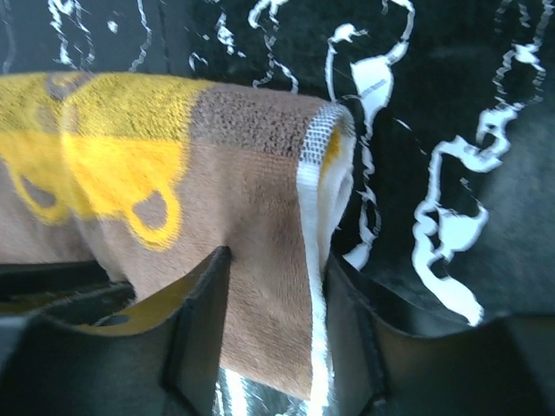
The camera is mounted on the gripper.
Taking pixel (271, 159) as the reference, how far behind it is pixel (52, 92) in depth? Approx. 1.7 in
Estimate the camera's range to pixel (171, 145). Approx. 5.3 in
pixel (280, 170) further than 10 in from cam No
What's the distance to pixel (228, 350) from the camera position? Approx. 6.5 in
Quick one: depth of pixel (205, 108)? Approx. 5.0 in
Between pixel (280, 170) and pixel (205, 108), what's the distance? Approx. 1.5 in
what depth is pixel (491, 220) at Approx. 4.8 in
